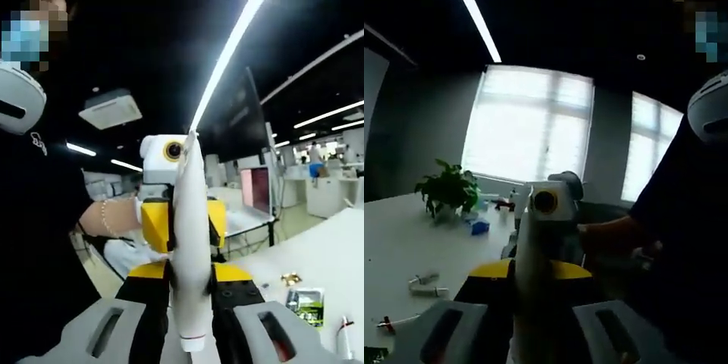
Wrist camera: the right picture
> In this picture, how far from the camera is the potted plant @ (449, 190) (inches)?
35.2 inches
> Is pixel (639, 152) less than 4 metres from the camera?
yes
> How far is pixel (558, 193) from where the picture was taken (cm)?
20.2 centimetres
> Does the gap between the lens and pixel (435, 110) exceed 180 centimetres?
yes
